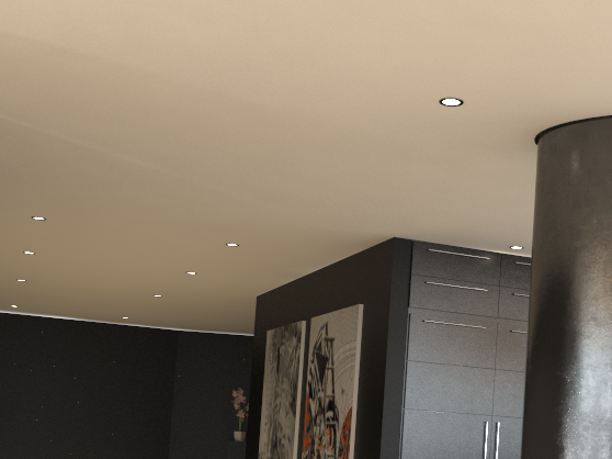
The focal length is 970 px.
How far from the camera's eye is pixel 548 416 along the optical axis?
4.06 metres

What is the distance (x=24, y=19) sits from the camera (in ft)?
12.4

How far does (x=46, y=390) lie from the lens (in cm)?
1386

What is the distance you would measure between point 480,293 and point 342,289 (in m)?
1.25

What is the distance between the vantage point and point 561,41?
138 inches

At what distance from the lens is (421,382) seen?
6.75m

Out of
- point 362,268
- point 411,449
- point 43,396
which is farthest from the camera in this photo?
point 43,396

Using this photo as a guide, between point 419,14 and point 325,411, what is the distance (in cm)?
482

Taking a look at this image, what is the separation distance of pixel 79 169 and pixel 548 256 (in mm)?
2871

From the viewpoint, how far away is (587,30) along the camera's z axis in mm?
3399

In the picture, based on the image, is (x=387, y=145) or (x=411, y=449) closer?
(x=387, y=145)

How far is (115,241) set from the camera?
791 centimetres

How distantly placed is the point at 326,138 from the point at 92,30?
1.39 m

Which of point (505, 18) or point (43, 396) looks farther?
point (43, 396)

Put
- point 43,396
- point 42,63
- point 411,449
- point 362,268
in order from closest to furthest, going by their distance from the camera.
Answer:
point 42,63
point 411,449
point 362,268
point 43,396

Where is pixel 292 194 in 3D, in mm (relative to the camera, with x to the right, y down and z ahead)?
(-80, -201, 5976)

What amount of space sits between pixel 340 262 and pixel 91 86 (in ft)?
12.5

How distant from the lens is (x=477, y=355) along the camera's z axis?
693 cm

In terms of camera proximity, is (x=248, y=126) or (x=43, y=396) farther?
(x=43, y=396)

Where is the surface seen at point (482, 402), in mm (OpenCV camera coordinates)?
(1274, 1239, 6872)

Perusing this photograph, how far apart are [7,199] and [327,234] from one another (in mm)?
2169

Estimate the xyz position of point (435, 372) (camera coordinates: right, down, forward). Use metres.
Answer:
(0.92, 1.01, 6.80)

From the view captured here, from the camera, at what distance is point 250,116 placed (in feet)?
15.2
